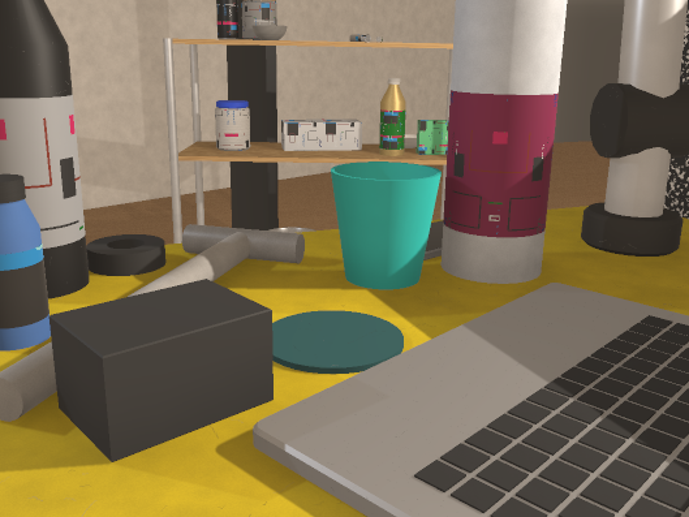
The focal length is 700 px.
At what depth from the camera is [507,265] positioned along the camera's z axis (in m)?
0.578

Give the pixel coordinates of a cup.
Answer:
(384,220)

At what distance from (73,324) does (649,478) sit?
27.6cm

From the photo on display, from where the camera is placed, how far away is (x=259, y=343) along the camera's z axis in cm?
37.0

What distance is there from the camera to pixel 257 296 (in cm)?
54.5

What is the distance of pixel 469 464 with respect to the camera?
30.8 cm

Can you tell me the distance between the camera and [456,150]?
57.5 cm

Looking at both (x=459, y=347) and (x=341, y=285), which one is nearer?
(x=459, y=347)

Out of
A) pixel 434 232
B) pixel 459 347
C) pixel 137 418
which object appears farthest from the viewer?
pixel 434 232

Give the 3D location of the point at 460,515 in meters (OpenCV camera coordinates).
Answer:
(0.046, 0.101, 0.276)

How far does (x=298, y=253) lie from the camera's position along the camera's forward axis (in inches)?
24.56

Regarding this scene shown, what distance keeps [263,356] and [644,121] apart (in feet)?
1.461

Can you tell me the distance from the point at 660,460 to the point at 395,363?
0.488 feet

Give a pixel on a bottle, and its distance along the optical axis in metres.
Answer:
(7, 265), 0.429 metres

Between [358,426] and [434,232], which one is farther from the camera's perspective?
[434,232]

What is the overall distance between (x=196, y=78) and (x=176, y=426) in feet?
5.331

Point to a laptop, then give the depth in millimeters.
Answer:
(550, 434), 332 millimeters

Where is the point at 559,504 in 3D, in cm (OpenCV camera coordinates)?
(8.7, 9.9, 28.3)

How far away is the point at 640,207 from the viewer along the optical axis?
66.7 centimetres

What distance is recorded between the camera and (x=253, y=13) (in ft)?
5.491
